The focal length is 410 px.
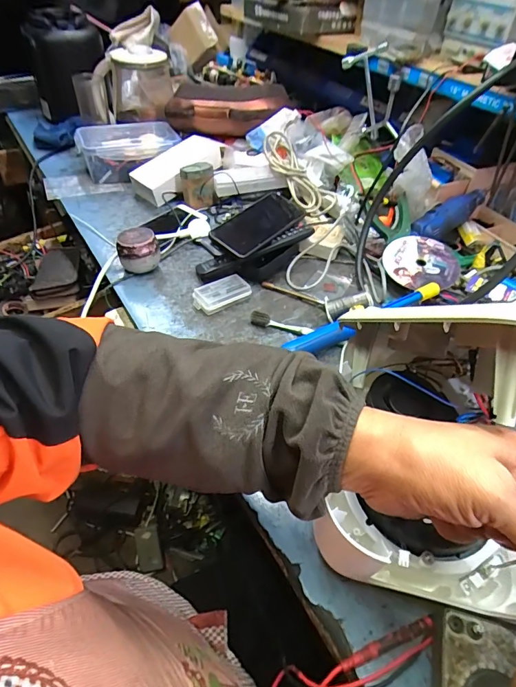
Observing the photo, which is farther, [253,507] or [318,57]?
[318,57]

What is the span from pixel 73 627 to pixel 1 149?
4.345ft

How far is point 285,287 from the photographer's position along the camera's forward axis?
673 millimetres

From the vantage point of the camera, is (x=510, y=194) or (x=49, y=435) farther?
(x=510, y=194)

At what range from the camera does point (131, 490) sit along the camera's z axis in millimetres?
1202

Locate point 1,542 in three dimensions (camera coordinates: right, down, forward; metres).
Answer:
(-0.145, 0.112, 0.230)

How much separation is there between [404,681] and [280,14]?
3.503 ft

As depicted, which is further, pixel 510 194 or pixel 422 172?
pixel 510 194

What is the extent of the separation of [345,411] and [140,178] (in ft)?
2.580

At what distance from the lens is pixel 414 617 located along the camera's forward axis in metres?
0.343

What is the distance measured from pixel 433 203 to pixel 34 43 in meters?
0.805

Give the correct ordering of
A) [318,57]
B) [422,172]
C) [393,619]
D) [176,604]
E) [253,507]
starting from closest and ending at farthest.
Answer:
[393,619] < [253,507] < [176,604] < [422,172] < [318,57]

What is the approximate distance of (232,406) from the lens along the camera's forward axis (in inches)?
10.38

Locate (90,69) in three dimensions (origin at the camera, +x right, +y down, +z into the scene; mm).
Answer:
(-316, -519, 770)

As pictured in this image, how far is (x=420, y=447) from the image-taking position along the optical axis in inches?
9.30

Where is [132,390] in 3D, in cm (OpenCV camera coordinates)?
(-8.4, 3.2, 27.4)

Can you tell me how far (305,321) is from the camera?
61.1cm

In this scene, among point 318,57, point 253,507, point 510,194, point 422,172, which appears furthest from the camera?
point 318,57

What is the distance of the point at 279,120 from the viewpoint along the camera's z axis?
2.638 ft

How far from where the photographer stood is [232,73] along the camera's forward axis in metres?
1.054

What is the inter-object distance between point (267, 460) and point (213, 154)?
776 millimetres

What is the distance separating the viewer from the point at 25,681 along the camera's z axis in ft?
0.611

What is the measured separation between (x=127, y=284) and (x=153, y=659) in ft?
1.635
